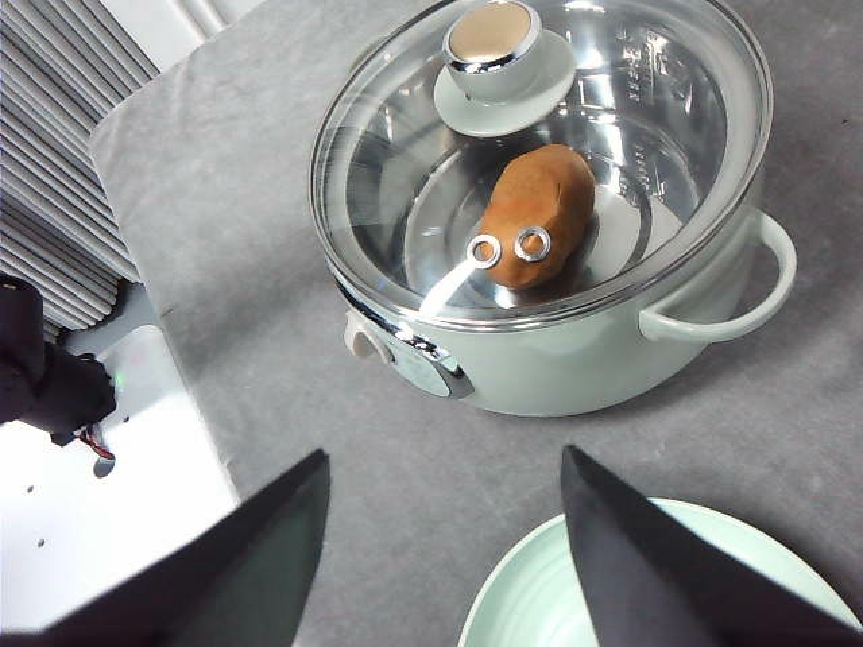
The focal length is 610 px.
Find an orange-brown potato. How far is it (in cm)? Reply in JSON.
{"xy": [544, 189], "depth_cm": 34.1}
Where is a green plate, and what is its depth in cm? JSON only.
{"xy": [529, 605], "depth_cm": 33.3}
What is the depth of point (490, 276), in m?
0.369
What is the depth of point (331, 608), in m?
0.373
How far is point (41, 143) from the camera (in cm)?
139.1
